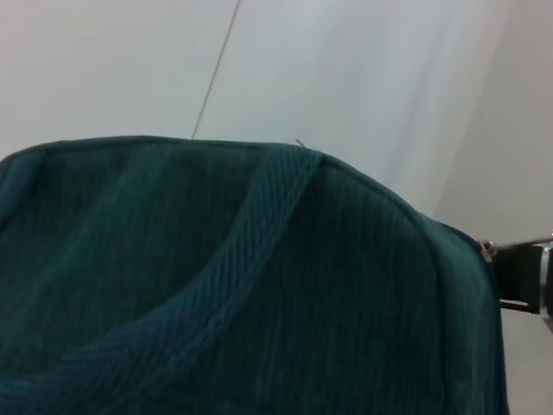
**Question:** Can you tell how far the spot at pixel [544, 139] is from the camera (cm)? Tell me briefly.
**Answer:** About 171.6 centimetres.

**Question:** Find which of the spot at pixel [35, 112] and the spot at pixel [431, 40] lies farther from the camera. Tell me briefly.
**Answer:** It would be the spot at pixel [431, 40].

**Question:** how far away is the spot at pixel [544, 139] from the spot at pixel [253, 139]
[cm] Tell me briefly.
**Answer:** Straight line: 115.9 centimetres.

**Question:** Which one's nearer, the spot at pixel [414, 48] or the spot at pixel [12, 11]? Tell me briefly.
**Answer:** Looks like the spot at pixel [12, 11].

